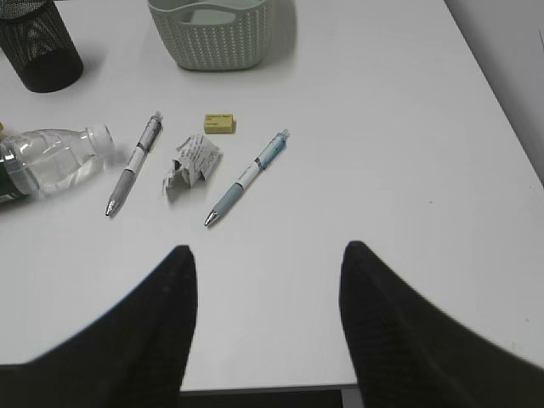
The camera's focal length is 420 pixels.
If I tell someone standing where the camera is to look left of the blue-clip pen at (263, 161) to find the grey pen at (144, 146), is that correct advice? -> yes
Of left or right, which half of the picture contains the grey pen at (144, 146)? -> left
